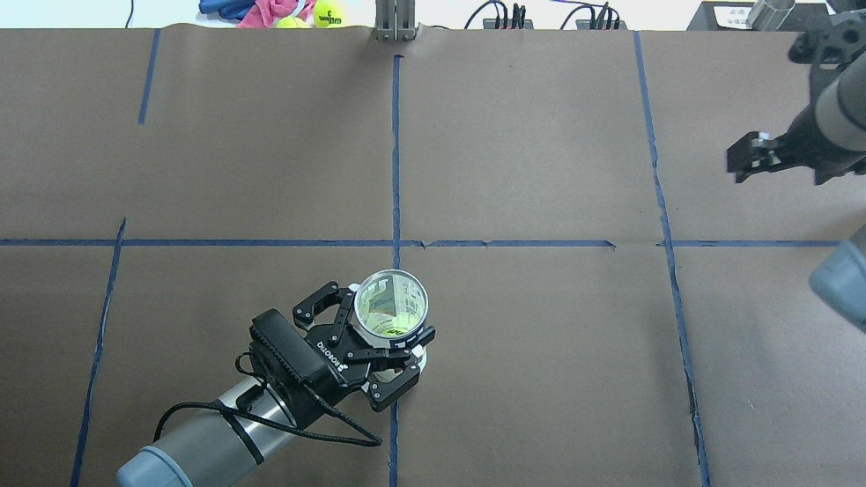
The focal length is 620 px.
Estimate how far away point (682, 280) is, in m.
0.877
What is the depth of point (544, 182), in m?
0.939
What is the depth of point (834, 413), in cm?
81.6
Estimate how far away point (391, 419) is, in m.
0.803
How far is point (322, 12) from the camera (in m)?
1.122
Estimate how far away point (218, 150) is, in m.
0.946
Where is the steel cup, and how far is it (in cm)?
(765, 15), 107.9 cm
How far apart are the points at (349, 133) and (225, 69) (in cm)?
24.0
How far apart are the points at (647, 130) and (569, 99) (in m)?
0.132
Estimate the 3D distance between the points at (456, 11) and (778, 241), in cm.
72.2
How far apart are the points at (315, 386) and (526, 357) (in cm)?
39.2
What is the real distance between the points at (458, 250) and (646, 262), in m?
0.272
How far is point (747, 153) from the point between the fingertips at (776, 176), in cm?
11.9
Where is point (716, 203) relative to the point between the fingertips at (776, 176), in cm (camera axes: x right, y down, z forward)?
1.1, 0.2, 17.1
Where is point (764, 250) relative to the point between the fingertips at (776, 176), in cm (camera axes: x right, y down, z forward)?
6.5, 7.6, 14.0
